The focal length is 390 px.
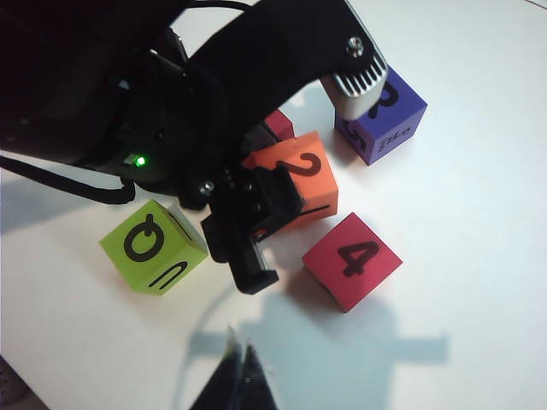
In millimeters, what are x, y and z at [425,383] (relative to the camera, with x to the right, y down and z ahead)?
(109, 134, 289)

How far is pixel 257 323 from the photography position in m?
0.315

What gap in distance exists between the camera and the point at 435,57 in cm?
36.8

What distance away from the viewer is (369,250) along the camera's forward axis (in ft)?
0.897

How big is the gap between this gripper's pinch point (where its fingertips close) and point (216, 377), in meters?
0.013

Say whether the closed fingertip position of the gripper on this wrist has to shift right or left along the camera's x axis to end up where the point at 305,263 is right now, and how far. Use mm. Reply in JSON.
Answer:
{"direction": "right", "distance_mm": 28}

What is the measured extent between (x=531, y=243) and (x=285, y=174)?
9.20 inches

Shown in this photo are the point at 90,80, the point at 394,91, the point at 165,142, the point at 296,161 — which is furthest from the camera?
the point at 394,91

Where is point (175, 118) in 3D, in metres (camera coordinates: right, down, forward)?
(-0.043, -0.035, 0.161)

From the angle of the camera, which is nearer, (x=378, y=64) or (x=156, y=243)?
(x=378, y=64)

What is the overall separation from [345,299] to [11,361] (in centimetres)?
28.7

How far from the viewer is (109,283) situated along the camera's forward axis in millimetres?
339

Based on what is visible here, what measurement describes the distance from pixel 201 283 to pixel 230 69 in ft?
0.679

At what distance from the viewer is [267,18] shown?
16.5 cm

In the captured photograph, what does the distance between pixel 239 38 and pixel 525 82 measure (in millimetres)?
302

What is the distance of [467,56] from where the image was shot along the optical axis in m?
0.365

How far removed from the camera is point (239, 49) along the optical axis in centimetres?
17.0

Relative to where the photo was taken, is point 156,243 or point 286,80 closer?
point 286,80

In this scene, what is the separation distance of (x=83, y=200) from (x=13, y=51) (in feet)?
0.953

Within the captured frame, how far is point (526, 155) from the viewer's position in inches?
13.03

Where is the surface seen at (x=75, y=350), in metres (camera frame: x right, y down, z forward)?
(-0.169, 0.123, 0.325)

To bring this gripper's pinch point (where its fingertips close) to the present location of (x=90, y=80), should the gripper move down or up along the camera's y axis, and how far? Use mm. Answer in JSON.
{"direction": "up", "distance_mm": 76}

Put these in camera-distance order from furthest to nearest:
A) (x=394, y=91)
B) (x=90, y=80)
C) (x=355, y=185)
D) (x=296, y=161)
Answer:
1. (x=355, y=185)
2. (x=394, y=91)
3. (x=296, y=161)
4. (x=90, y=80)

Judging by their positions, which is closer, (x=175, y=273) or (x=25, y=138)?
(x=25, y=138)

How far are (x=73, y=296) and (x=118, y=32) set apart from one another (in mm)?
292

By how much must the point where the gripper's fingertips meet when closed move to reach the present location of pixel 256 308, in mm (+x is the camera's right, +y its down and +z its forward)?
(-9, 49, 223)

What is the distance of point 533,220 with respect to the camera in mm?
314
